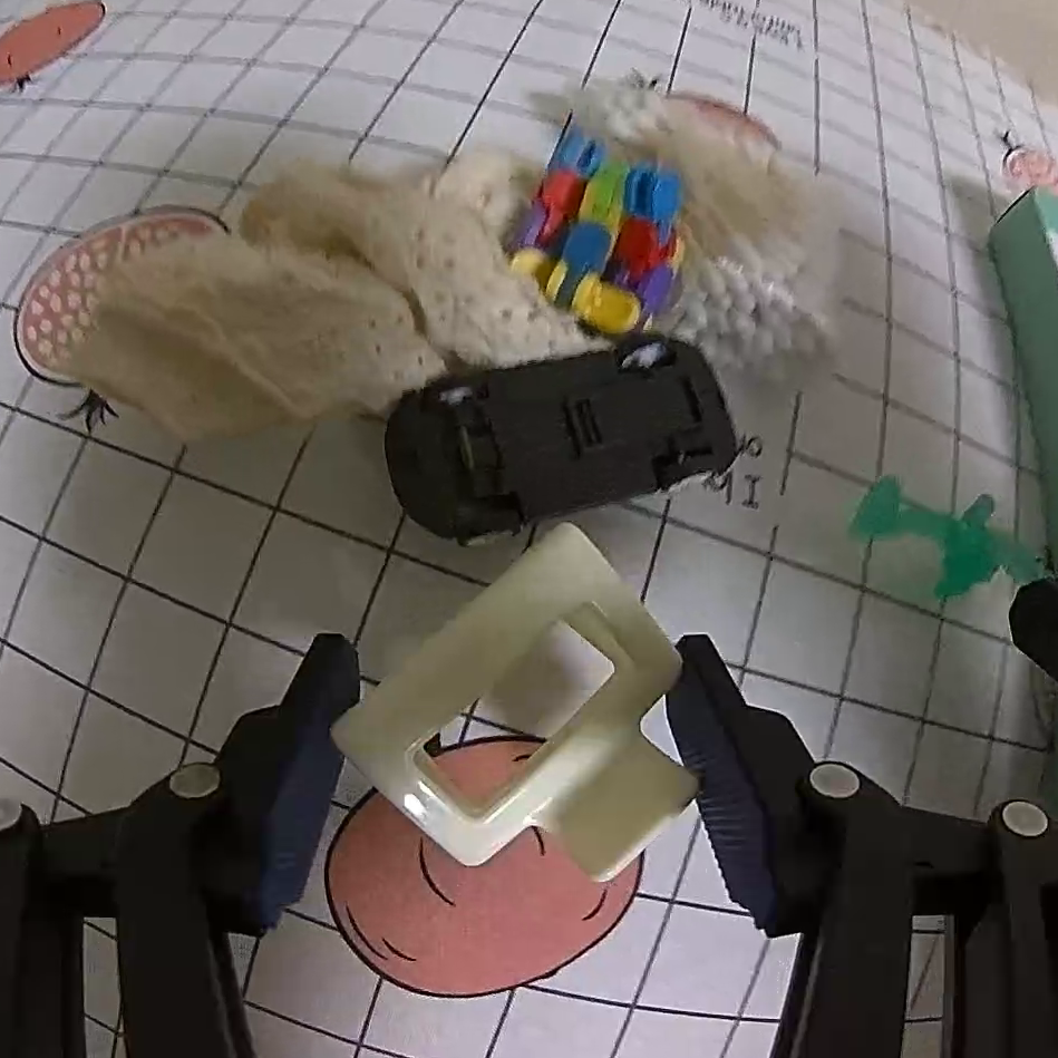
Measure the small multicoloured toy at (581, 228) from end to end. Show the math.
True size ≈ 3.4 cm
Edges: (531, 206), (676, 269)
Size in the image = √((676 - 531)² + (269 - 206)²) = 158 px
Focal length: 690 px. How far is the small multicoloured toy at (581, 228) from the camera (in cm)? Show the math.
Depth = focal length × true size / size in the image = 690 × 3.4 / 158 = 14.8 cm
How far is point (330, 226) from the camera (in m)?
0.12
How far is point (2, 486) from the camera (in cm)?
14.9
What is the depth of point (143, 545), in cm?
14.8
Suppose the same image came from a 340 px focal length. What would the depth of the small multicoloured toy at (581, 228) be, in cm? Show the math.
Depth = focal length × true size / size in the image = 340 × 3.4 / 158 = 7.3 cm
